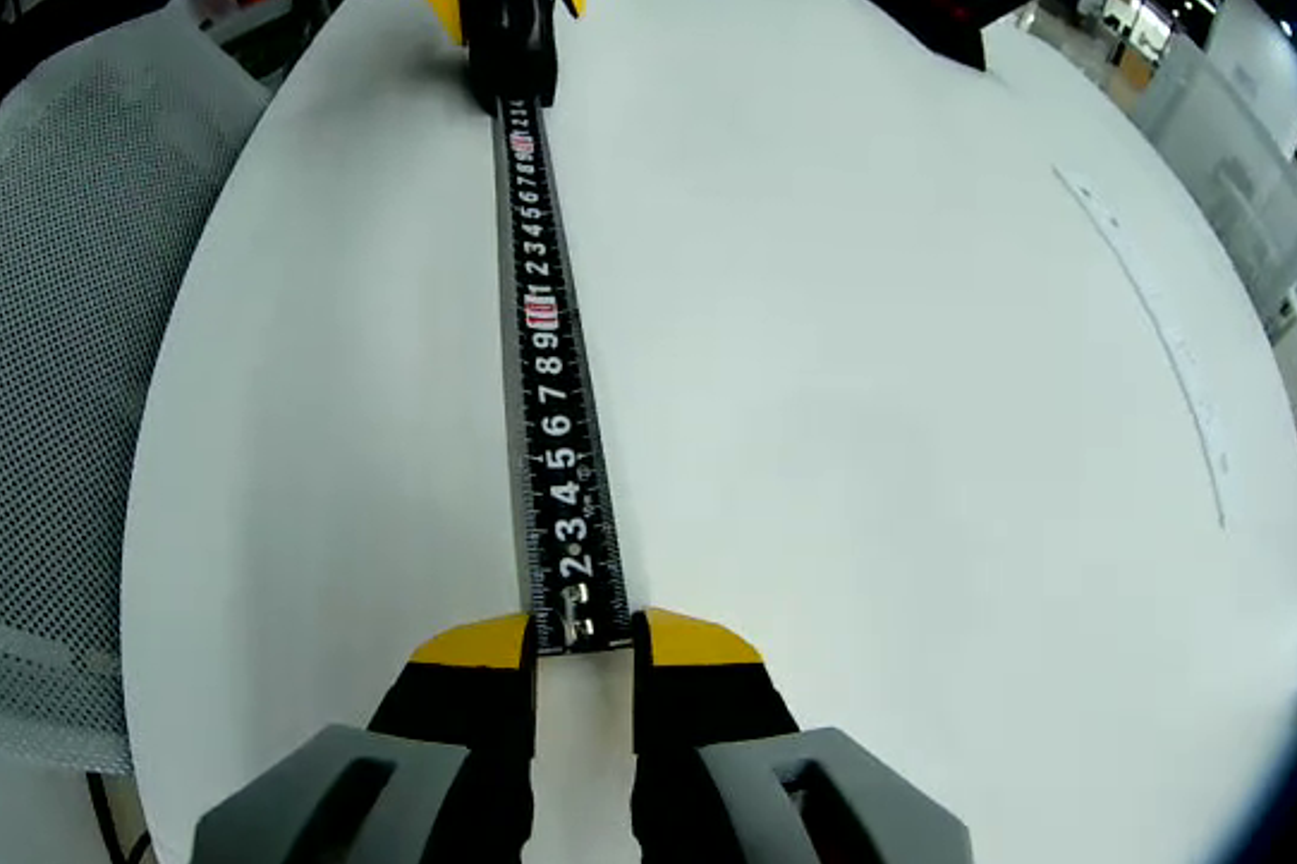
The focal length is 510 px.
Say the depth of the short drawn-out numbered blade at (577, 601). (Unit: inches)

4.7 inches or so.

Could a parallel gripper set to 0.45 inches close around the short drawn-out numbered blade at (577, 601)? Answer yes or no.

no

